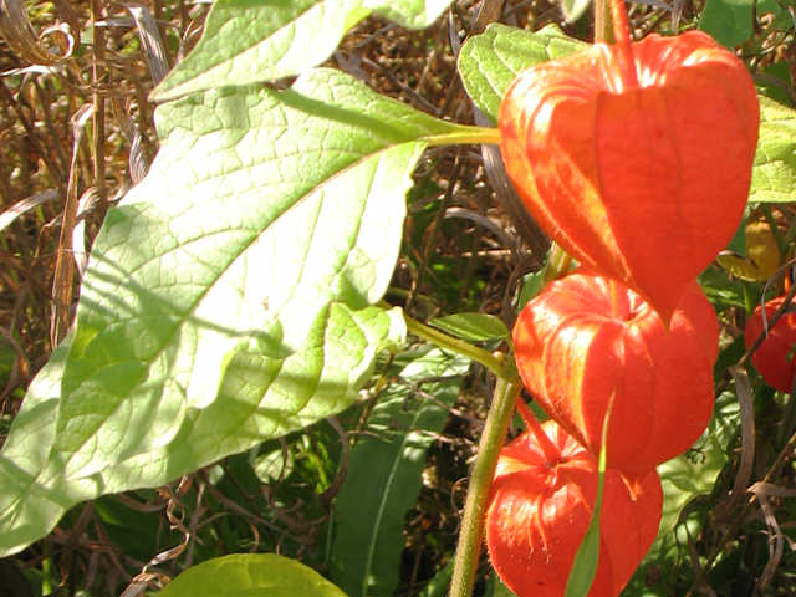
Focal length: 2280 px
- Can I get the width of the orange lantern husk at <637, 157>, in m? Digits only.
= 0.046
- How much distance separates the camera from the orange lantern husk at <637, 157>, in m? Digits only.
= 0.409
